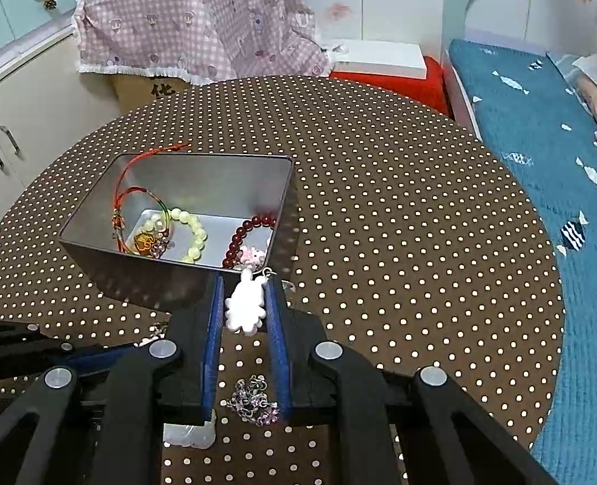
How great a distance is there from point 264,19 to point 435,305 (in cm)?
119.8

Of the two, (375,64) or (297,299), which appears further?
(375,64)

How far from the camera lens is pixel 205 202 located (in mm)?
260

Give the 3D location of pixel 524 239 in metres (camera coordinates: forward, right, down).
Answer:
(0.244, 0.192, 0.004)

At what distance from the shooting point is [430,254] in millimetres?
245

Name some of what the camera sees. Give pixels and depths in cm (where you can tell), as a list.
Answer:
- white flower-shaped charm (244, 307): 12.2 cm
- box (133, 277): 19.1 cm
- red bracelet (249, 235)

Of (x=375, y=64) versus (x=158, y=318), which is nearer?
(x=158, y=318)

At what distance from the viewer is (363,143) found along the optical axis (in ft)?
1.090

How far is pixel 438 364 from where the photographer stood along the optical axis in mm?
193

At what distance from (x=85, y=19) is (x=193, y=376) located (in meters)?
1.202

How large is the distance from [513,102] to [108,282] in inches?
46.74

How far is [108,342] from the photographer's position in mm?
207

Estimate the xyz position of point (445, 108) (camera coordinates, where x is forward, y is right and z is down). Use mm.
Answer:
(1184, 595, -496)

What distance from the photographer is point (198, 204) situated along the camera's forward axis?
26.3 centimetres

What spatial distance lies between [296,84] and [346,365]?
423 millimetres

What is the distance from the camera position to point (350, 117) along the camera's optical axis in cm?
36.7

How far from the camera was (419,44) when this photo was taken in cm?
130.0
